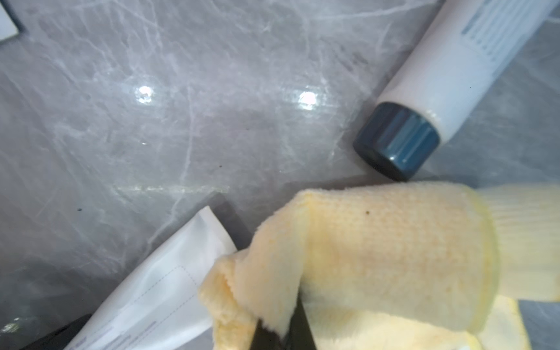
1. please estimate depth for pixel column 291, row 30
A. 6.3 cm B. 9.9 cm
B
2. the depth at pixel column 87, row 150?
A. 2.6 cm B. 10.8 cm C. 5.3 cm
B
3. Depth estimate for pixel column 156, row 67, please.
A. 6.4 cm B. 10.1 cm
B
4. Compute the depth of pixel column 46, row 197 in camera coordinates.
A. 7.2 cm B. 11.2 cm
B
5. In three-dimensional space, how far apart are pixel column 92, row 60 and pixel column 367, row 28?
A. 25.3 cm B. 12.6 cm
B
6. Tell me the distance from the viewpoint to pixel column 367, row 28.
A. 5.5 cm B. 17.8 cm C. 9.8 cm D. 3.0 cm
C
